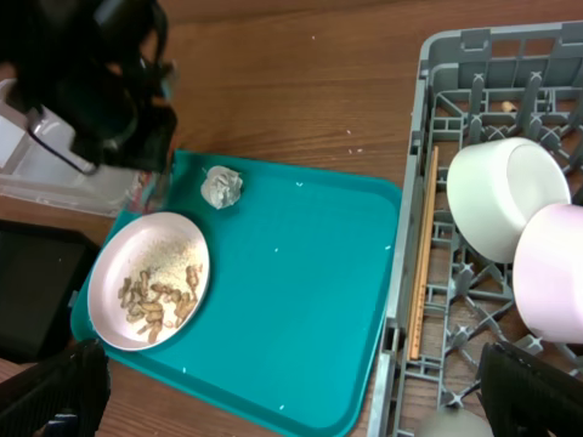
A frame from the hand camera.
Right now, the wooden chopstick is 14.9in from the gripper tips.
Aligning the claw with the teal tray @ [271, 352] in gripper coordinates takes 1.1in to the left and 10.0in down.
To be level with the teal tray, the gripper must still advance 10.6in.
